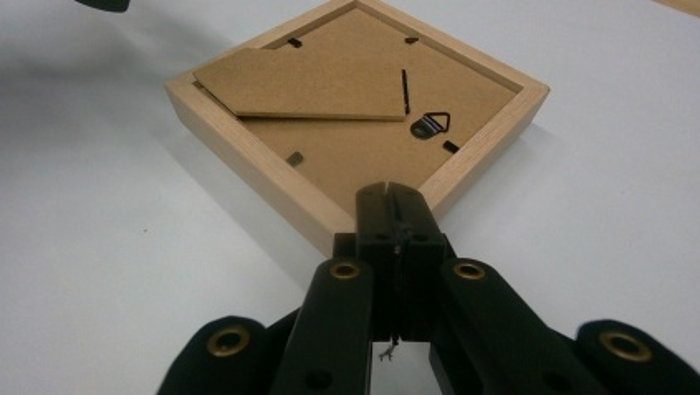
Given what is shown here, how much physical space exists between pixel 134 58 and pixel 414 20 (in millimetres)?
161

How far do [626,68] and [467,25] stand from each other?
0.328 ft

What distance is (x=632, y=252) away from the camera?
147 mm

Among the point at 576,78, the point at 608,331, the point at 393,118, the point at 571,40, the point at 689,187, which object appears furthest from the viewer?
the point at 571,40

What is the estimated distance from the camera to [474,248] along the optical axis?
146mm

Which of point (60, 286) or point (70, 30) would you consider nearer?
point (60, 286)

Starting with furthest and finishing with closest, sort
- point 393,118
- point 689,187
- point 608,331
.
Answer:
point 689,187, point 393,118, point 608,331

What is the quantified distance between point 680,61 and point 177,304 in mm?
312

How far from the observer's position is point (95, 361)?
0.387 ft

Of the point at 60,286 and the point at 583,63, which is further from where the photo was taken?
the point at 583,63

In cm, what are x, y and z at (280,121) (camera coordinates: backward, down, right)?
(-14.4, -3.1, -2.8)

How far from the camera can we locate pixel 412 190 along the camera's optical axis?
96 millimetres

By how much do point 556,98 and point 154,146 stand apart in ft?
0.702

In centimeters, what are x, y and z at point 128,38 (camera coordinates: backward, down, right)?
(-21.9, -9.7, -13.6)

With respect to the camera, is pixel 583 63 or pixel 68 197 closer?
pixel 68 197

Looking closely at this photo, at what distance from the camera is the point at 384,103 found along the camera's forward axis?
150 millimetres

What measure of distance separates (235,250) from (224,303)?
0.021 metres

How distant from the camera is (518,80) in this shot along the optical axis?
0.160 metres

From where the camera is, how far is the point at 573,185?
16.6 centimetres

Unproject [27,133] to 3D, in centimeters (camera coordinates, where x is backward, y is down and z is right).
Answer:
(-17.3, -3.1, -15.6)

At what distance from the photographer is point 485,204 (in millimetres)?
159

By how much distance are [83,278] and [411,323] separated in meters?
0.126

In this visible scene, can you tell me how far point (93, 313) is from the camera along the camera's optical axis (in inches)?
4.98
